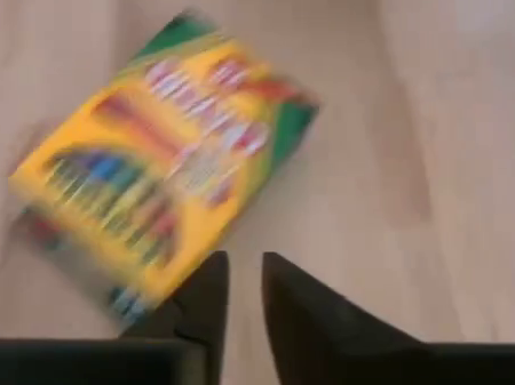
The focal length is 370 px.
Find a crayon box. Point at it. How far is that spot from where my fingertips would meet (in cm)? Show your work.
Where the fingertips would meet: pixel (251, 265), depth ≈ 10.9 cm
Crayon box: pixel (161, 154), depth ≈ 13.7 cm
Ahead = object depth − fingertip depth = 13.7 − 10.9 = 2.8 cm
Right of the fingertips ≈ -3.0 cm
Down from the fingertips ≈ -3.6 cm
Distance = √(ahead² + right² + down²) = √(2.8² + (-3.0)² + (-3.6)²) = 5.5 cm
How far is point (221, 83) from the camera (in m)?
0.145
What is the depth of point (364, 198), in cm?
16.3
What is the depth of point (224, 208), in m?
0.132
